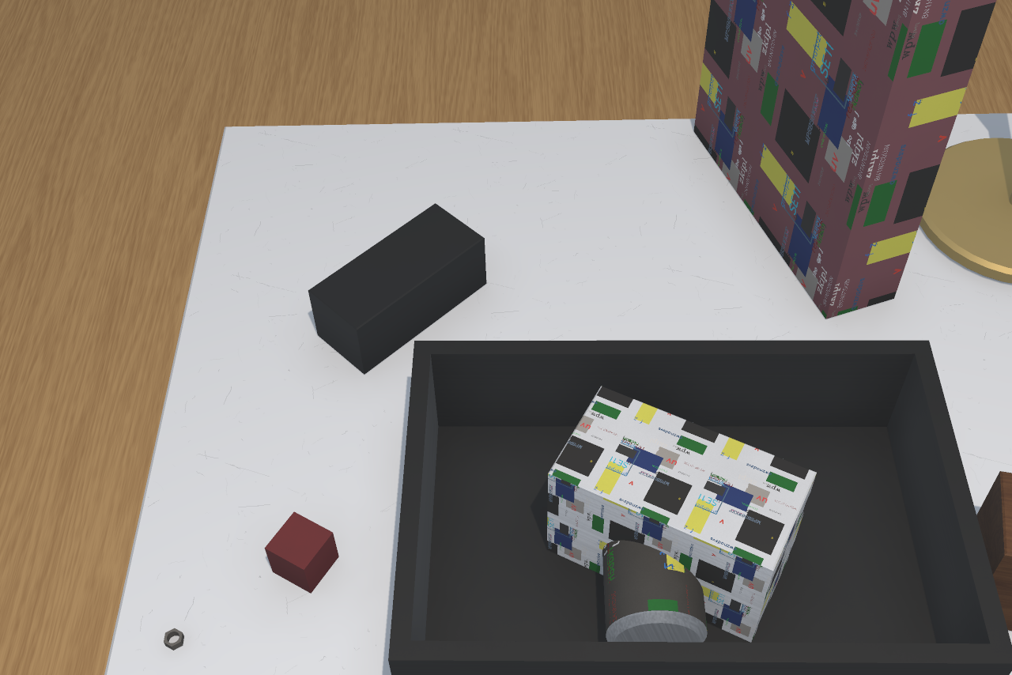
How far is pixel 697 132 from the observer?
36.63 inches

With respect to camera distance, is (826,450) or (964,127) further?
(964,127)

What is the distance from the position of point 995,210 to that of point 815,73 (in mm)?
211

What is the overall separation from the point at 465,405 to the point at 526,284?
0.131 metres

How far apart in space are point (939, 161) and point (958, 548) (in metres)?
0.239

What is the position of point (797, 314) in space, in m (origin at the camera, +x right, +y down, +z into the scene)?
(0.197, -0.015, 0.817)

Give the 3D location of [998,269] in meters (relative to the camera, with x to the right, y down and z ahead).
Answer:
(0.335, -0.046, 0.824)

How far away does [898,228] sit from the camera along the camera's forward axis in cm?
76.4

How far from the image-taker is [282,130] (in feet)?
3.109

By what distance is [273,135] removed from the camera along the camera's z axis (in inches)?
37.18

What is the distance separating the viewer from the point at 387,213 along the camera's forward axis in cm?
88.6

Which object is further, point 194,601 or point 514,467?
point 514,467

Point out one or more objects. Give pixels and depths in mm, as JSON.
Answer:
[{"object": "box", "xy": [398, 287], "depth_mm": 777}, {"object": "block", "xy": [302, 552], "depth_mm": 676}]

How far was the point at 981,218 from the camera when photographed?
0.852 meters

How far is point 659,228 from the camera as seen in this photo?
87.1 centimetres

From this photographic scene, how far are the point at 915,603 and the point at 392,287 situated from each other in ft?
1.199

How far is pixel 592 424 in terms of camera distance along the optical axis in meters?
0.658

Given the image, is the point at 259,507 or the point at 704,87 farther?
the point at 704,87
